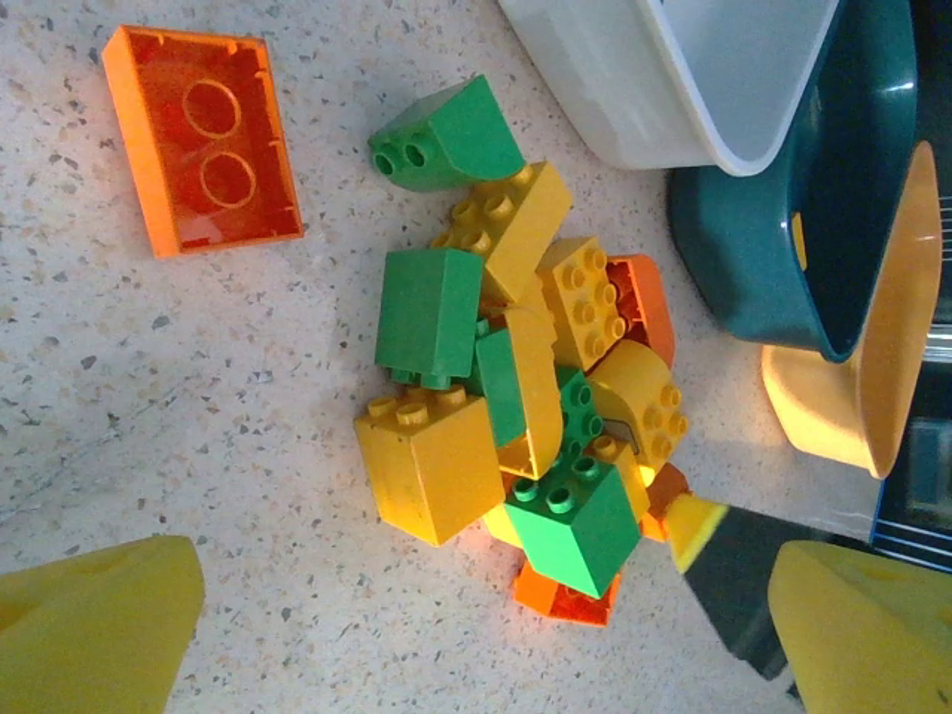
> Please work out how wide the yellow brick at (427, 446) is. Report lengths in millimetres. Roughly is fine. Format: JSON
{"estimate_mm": 43}
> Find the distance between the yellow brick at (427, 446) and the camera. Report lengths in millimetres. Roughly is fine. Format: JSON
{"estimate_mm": 172}
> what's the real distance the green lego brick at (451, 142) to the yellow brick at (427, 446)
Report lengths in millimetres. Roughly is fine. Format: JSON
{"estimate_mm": 90}
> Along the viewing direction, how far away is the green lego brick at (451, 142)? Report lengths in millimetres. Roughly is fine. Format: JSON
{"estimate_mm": 169}
